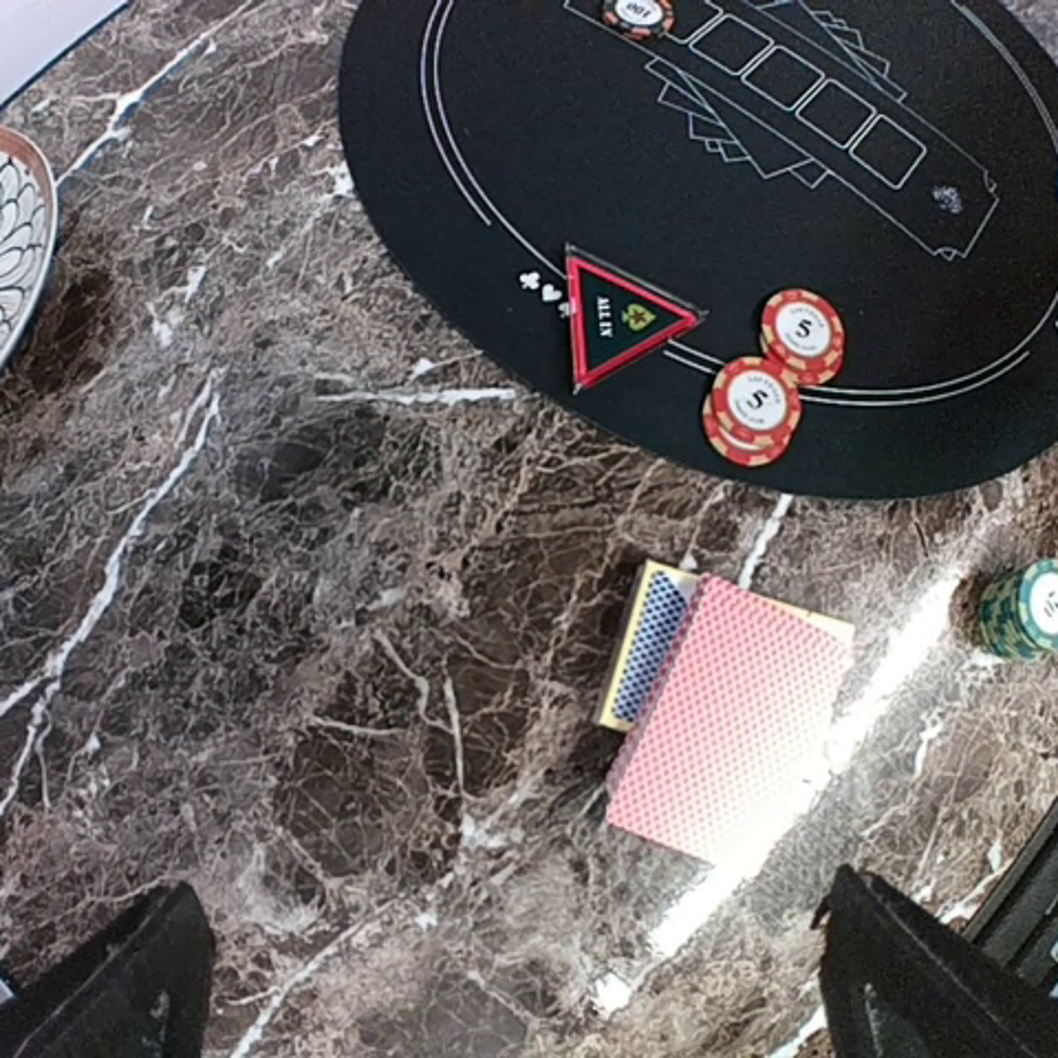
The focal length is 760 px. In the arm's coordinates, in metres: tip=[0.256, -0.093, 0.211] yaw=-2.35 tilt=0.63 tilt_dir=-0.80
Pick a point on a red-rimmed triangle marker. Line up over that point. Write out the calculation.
Red-rimmed triangle marker: pixel (629, 318)
Spot straight below the gripper: (507, 775)
Offset right in the picture ≈ 0.056 m
Offset up in the picture ≈ 0.188 m
Picture right, in the arm's axes = (cos(yaw), sin(yaw)) = (cos(-2.35), sin(-2.35)) = (-0.703, -0.711)
Picture up, in the arm's axes = (-sin(yaw), cos(yaw)) = (0.711, -0.703)
Move = offset right * picture right + offset up * picture up = 0.056 * (-0.703, -0.711) + 0.188 * (0.711, -0.703) = (0.094, -0.172) m
Target = tip + move = (0.256, -0.093) + (0.094, -0.172) = (0.350, -0.265) m
Distance to move = sqrt(0.094^2 + (-0.172)^2) = 0.196 m
Already lined up (within 0.02 m)? 0.196 >= 0.02, so no
